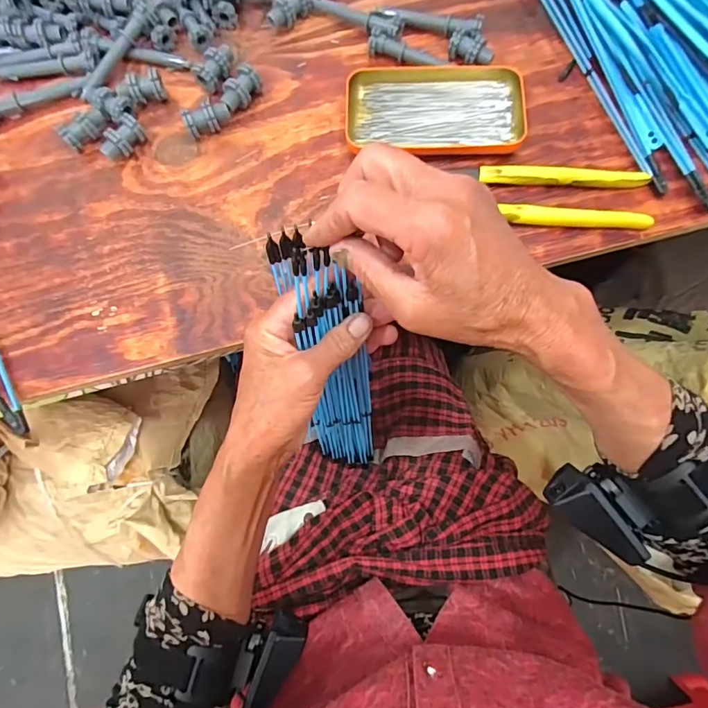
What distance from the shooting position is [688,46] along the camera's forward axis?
382 millimetres

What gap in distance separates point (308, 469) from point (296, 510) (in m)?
0.049

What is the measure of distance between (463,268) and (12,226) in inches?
15.18

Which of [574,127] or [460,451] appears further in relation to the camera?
[460,451]

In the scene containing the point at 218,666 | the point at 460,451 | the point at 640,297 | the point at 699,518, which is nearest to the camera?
the point at 699,518

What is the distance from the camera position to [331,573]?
1.505 feet

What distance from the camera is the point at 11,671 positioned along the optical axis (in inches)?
41.27

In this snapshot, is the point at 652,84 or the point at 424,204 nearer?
the point at 424,204

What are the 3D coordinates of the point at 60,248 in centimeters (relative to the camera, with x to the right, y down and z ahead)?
(-24.2, -8.7, 39.7)

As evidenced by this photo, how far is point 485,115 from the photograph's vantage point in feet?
1.310

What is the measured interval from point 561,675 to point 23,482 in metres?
0.793

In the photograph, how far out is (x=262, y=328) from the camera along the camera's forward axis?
0.316 meters

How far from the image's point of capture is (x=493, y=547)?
483 mm

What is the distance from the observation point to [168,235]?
15.53 inches

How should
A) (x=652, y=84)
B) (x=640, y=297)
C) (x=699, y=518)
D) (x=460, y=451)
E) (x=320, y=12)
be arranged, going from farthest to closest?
1. (x=640, y=297)
2. (x=460, y=451)
3. (x=320, y=12)
4. (x=652, y=84)
5. (x=699, y=518)

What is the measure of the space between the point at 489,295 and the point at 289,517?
366 mm

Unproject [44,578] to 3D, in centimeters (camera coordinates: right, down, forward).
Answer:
(-67.7, 49.1, 105.5)

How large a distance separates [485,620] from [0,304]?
0.492 meters

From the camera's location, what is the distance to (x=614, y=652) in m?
0.979

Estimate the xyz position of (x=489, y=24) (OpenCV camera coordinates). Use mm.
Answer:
(125, -304, 440)

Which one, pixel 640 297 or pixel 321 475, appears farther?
pixel 640 297

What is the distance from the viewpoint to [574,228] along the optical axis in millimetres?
381

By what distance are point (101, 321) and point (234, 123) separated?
20.3cm
